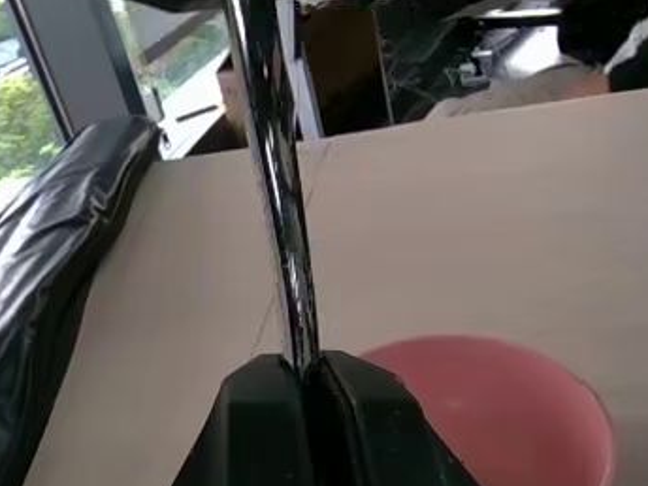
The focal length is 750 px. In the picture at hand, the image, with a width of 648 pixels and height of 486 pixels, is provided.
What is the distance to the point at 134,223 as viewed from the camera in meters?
0.598

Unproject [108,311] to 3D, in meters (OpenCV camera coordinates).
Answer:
(-0.147, 0.047, 0.492)

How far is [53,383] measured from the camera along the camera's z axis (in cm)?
43.6

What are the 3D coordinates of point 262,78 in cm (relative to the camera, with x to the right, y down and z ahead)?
(-0.7, -1.9, 8.8)

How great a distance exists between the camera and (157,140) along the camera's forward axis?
750mm

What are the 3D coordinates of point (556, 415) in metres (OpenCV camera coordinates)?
(0.094, 0.070, 0.307)

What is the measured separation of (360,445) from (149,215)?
55.4cm

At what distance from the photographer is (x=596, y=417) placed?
27.7cm

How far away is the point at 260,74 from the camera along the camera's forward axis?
3.47 inches

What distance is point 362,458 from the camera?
0.069 m

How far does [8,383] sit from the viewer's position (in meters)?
0.421

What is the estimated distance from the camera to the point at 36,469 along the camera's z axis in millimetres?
377

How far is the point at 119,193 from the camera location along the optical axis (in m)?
0.648
